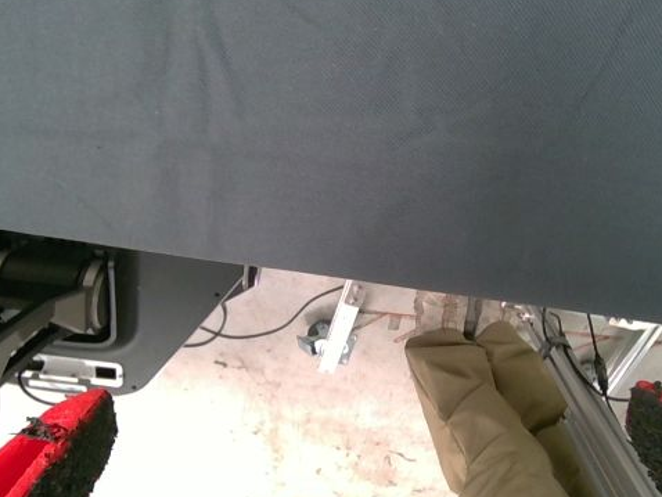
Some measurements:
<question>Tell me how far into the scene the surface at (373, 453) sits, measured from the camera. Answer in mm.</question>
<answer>1579</answer>
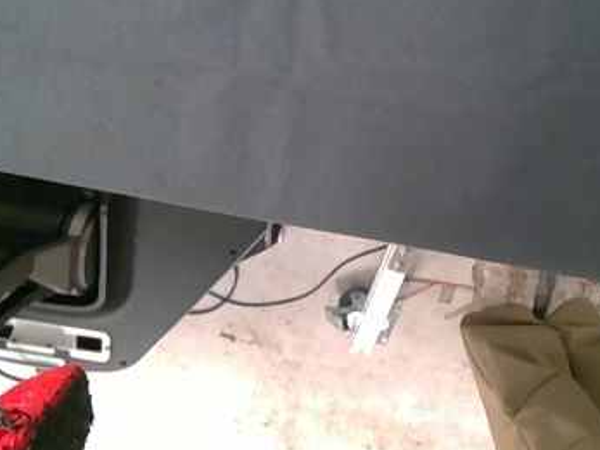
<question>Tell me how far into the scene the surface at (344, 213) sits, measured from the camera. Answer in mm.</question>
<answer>248</answer>
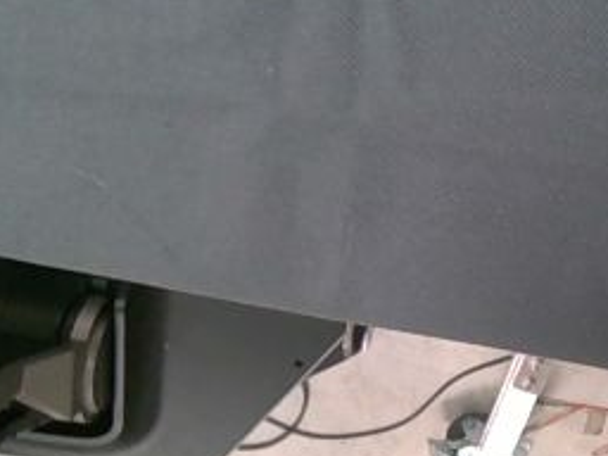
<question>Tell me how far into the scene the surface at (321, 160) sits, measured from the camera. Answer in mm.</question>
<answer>232</answer>
